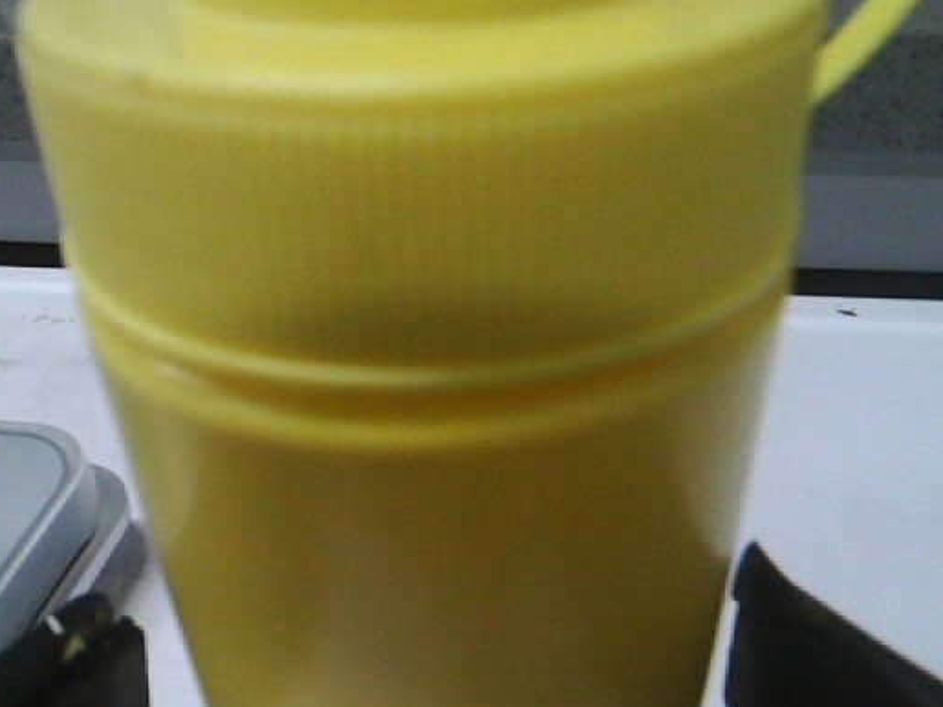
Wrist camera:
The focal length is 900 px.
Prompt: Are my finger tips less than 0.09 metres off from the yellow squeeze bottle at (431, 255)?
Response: Yes

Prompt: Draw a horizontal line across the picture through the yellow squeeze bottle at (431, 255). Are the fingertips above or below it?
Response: Below

